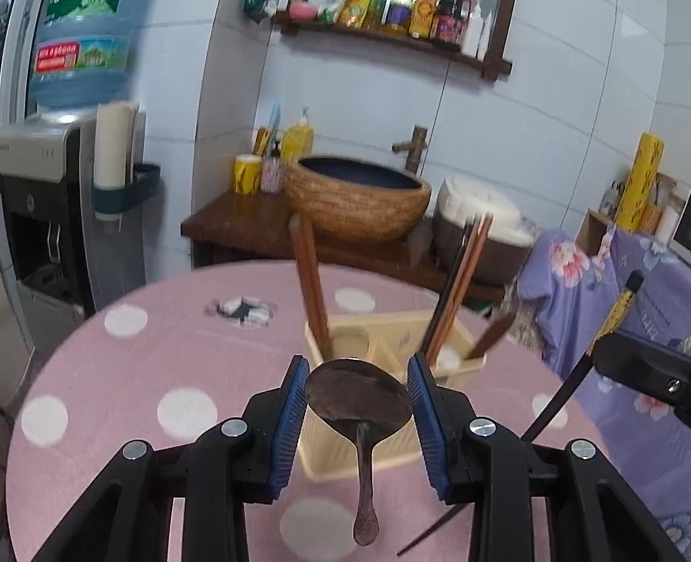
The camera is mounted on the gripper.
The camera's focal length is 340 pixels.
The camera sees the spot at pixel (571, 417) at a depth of 41 cm.
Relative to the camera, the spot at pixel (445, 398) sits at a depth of 9 cm.
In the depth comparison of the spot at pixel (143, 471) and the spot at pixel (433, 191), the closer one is the spot at pixel (143, 471).
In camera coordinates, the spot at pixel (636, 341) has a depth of 9 cm.
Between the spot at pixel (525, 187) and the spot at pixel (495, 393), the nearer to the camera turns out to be the spot at pixel (495, 393).
